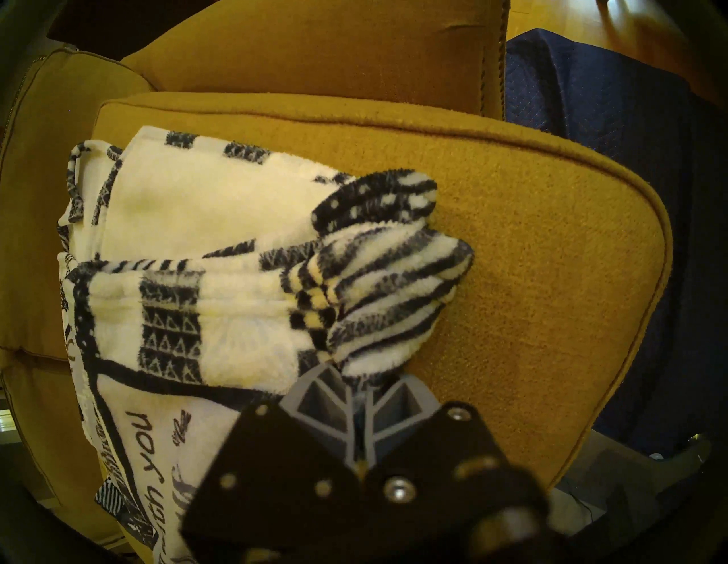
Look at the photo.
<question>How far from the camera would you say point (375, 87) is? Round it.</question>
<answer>about 23 cm</answer>
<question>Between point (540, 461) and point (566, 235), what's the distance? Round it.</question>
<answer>about 13 cm</answer>
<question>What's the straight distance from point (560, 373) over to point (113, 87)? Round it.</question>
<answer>about 72 cm</answer>
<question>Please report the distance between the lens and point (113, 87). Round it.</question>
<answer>about 38 cm</answer>
